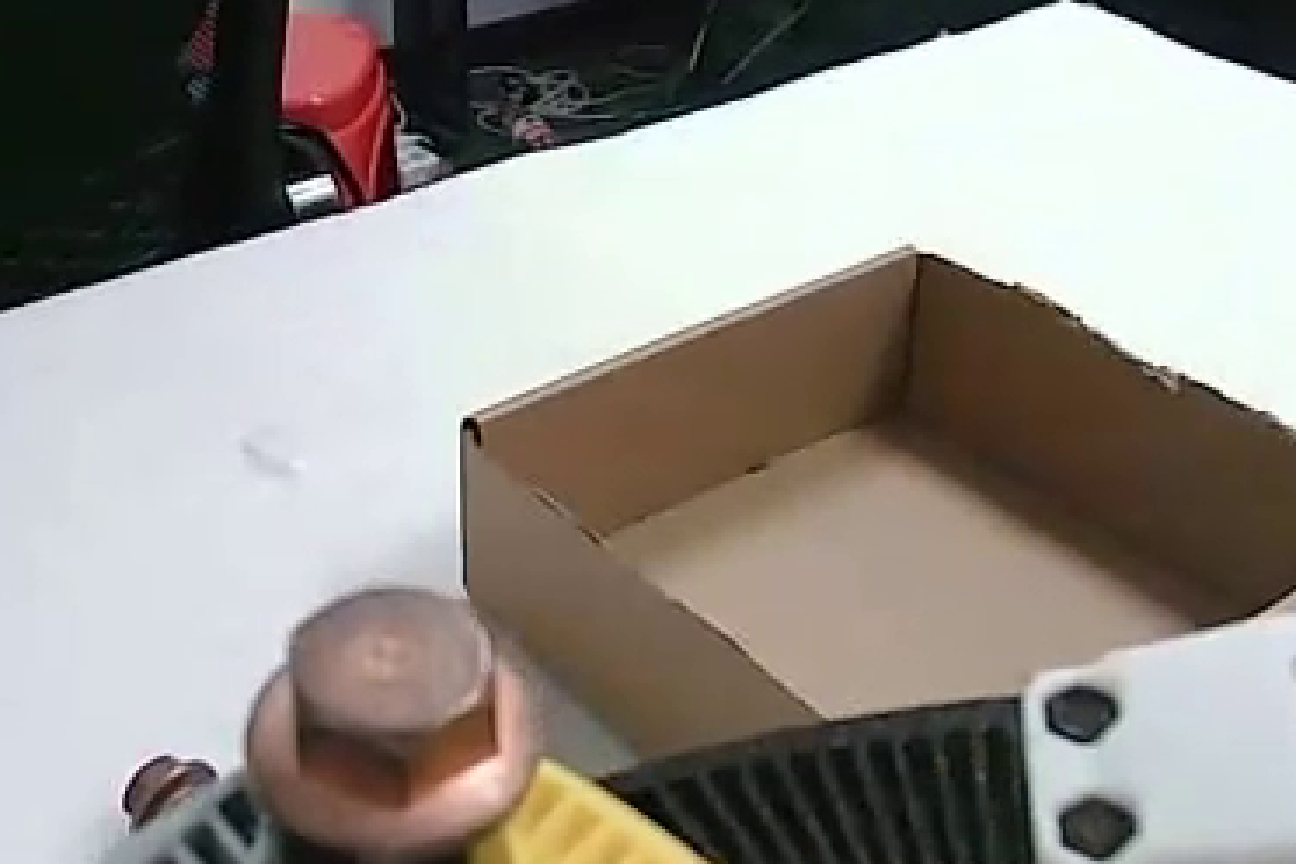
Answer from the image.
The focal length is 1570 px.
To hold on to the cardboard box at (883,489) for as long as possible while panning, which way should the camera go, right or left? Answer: Right
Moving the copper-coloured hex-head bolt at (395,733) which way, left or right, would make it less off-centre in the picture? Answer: Right
